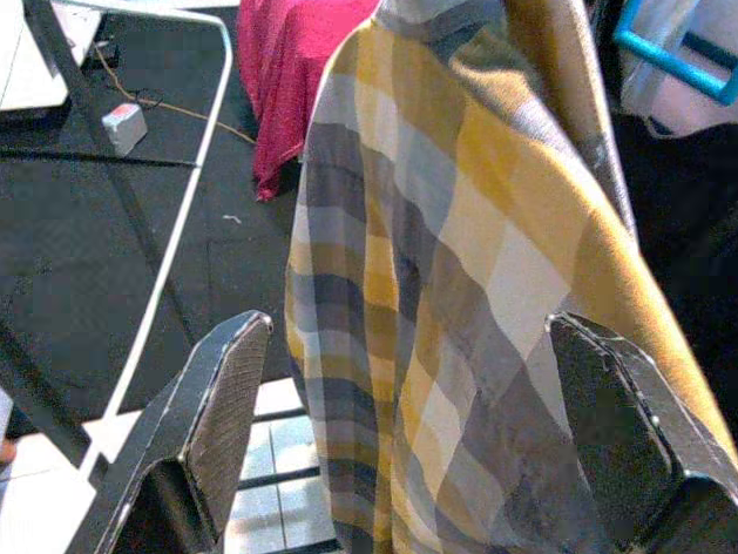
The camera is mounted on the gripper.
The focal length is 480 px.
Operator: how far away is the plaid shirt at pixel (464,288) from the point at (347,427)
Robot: 36 cm
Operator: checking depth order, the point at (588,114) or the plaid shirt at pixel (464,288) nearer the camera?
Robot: The point at (588,114)
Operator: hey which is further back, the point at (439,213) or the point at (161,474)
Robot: The point at (439,213)
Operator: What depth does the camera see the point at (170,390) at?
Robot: 8 cm
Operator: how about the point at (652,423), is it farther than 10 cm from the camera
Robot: No
